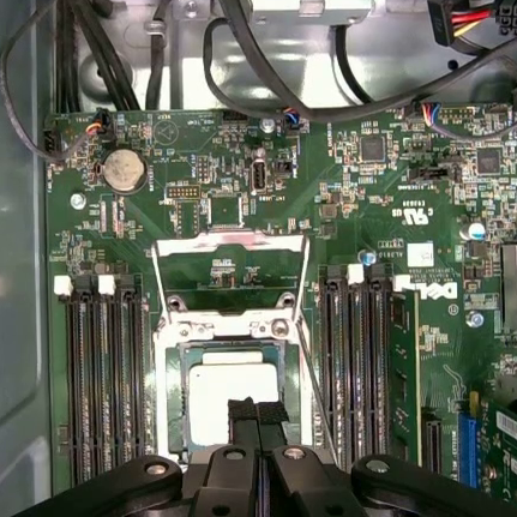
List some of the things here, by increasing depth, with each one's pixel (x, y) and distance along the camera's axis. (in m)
1. black RAM slot: [431, 434]; 0.224 m
2. metal CPU socket bracket: [284, 322]; 0.226 m
3. blue connector slot: [467, 424]; 0.226 m
4. black RAM slot: [373, 294]; 0.227 m
5. black RAM slot: [78, 307]; 0.228 m
6. black RAM slot: [103, 312]; 0.230 m
7. black RAM slot: [131, 319]; 0.230 m
8. black cable: [341, 55]; 0.240 m

